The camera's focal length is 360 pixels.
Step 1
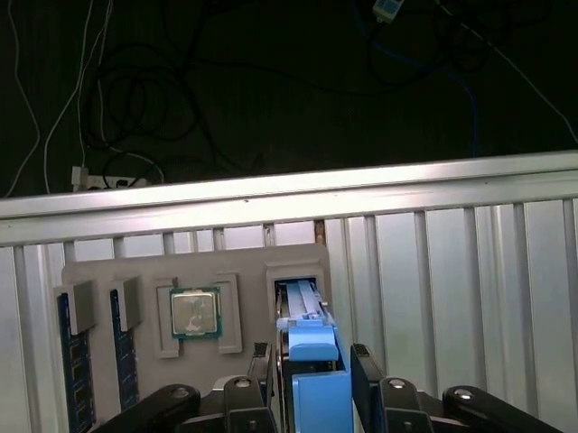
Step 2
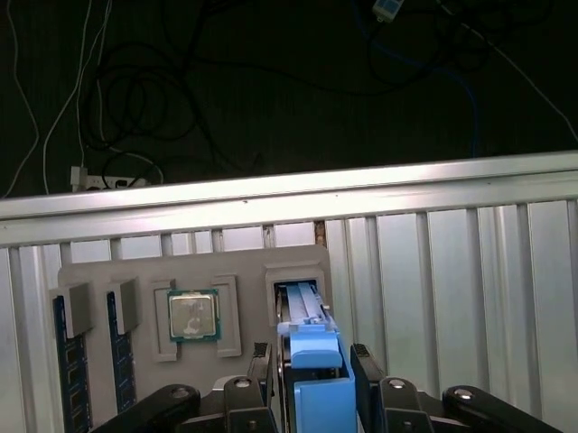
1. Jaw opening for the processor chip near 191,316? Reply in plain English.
About 3.6 centimeters.
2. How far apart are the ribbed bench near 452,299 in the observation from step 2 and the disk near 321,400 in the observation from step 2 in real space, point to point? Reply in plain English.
Around 20.0 centimeters.
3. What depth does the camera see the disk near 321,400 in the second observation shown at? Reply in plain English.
Estimated at 11.9 centimeters.
